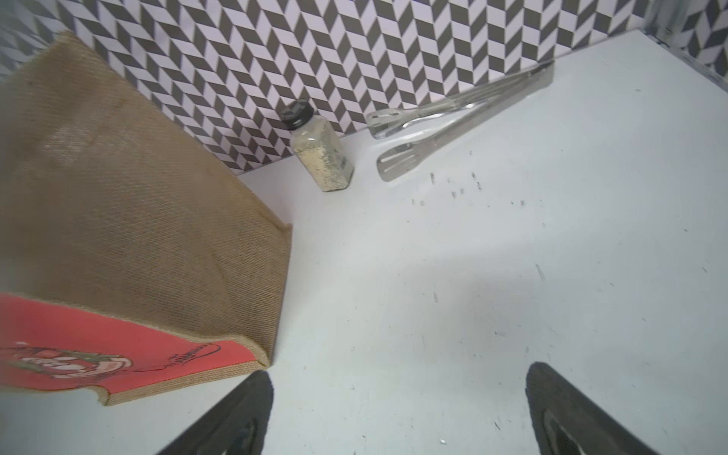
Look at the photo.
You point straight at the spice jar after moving 8.0 cm left and 3.2 cm up.
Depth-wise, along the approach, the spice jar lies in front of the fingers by 28.7 cm.
